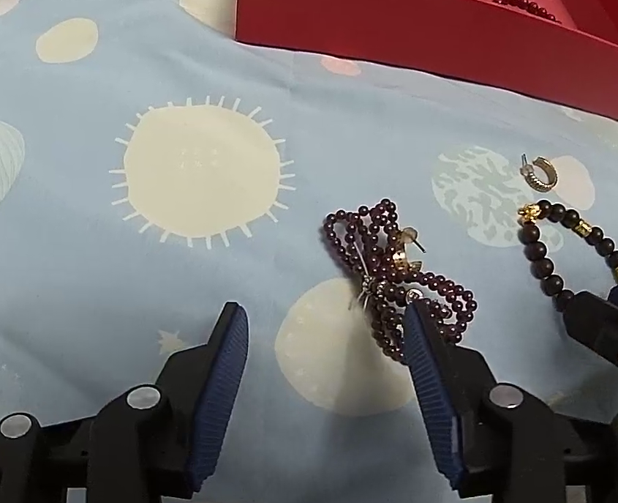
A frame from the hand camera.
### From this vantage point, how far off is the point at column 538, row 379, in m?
~0.147 m

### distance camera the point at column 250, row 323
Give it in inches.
~5.6 in

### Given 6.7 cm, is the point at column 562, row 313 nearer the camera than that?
No

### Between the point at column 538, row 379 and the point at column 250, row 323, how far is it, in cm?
~10.6 cm

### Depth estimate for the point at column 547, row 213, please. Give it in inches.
~7.0 in

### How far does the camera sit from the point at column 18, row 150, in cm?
~15.2 cm

